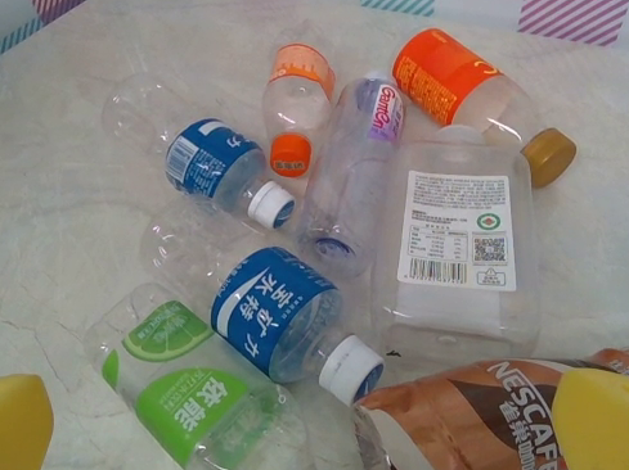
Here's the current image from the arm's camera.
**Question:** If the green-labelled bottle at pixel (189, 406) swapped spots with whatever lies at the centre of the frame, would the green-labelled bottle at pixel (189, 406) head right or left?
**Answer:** right

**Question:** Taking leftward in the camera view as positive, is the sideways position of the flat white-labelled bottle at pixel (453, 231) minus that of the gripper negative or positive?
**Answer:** negative

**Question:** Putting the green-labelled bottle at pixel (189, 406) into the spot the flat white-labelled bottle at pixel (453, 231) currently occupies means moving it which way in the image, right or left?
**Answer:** right

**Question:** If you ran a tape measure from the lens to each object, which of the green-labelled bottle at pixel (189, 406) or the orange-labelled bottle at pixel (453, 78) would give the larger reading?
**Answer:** the orange-labelled bottle

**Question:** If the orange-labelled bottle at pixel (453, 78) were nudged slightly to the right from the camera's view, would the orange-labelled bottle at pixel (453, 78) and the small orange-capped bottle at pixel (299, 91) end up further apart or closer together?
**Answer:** further apart

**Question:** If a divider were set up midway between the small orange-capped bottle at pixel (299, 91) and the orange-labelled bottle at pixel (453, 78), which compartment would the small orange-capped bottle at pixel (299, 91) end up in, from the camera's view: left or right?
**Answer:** left

